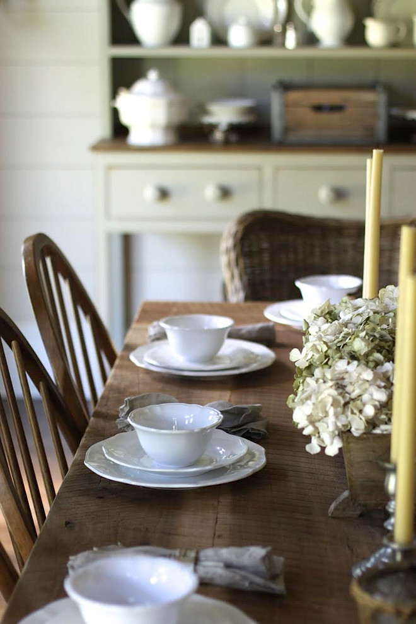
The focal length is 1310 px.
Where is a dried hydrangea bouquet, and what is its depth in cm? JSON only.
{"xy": [345, 370], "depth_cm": 190.4}
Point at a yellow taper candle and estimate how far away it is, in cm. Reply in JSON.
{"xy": [373, 227], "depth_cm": 220.3}
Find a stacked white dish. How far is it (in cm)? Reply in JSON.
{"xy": [196, 474], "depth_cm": 203.2}
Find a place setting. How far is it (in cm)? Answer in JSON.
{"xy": [179, 444], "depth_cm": 199.3}
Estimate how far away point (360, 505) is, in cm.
194.2
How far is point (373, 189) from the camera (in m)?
2.175
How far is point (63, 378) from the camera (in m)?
2.720
